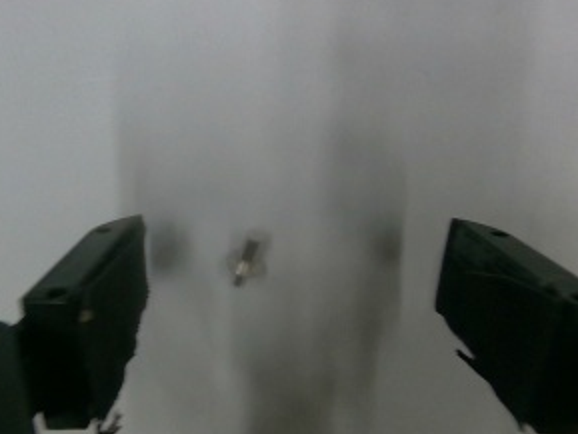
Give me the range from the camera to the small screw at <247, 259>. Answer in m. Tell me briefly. Seen from the camera, the small screw at <247, 259> lies at a depth of 0.117 m.
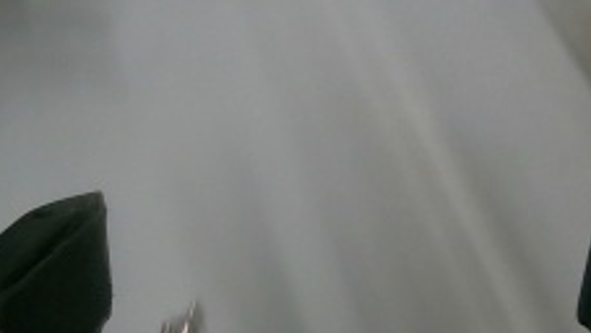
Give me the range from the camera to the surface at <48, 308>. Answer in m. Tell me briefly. Seen from the camera, the surface at <48, 308> lies at a depth of 0.071 m.
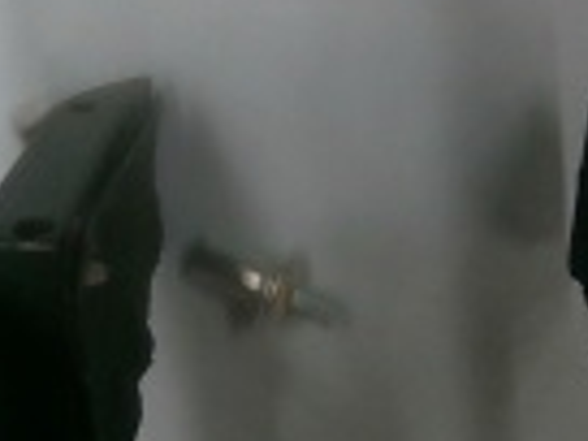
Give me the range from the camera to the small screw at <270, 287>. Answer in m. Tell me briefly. Seen from the camera, the small screw at <270, 287> lies at a depth of 0.115 m.
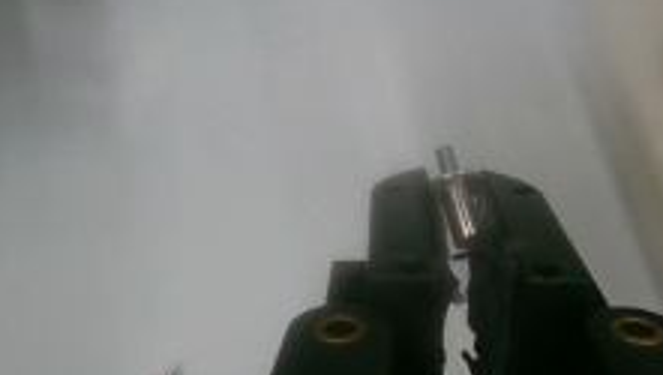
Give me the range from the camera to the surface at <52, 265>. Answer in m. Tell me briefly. Seen from the camera, the surface at <52, 265> lies at a depth of 0.282 m.
